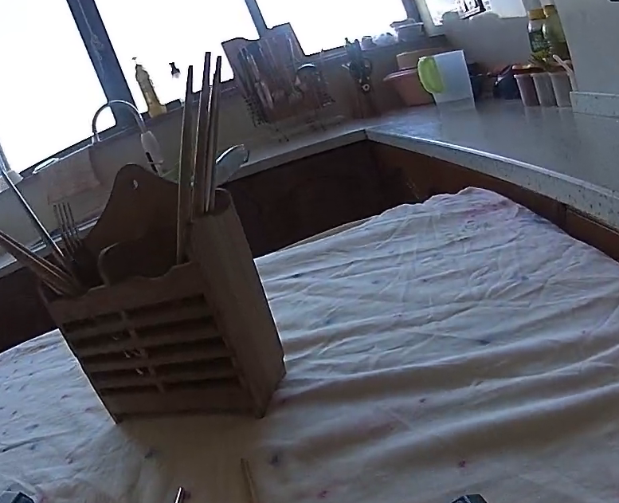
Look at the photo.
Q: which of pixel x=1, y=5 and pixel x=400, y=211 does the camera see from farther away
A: pixel x=1, y=5
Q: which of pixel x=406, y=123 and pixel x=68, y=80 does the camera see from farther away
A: pixel x=68, y=80
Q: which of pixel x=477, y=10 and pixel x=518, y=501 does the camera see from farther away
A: pixel x=477, y=10
